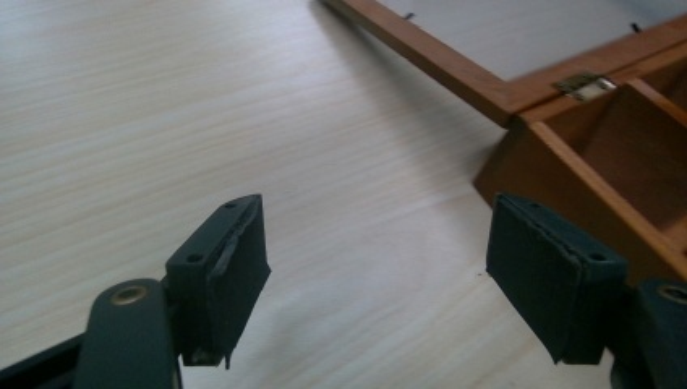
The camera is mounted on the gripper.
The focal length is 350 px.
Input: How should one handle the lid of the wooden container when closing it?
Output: Gently, by its frame
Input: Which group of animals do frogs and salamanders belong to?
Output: Frogs and salamanders are amphibians.
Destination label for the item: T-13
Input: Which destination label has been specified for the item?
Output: T-13
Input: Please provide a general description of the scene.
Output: A brown wooden box with inner compartments stands open on a pale, wood-grained surface at the right of the view. Its framed lid is folded back on a metal hinge. Two dark gripper fingers extend into view from the lower left and lower right.
Input: What distance separates pixel (164, 138) from the camera?
Output: 7.4 inches
Input: What is the depth value of the brass hinge at (585, 81)?
Output: 6.2 inches
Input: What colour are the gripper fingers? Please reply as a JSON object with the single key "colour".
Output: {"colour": "black"}
Input: Need depth of pixel (109, 122) from the camera.
Output: 7.5 inches
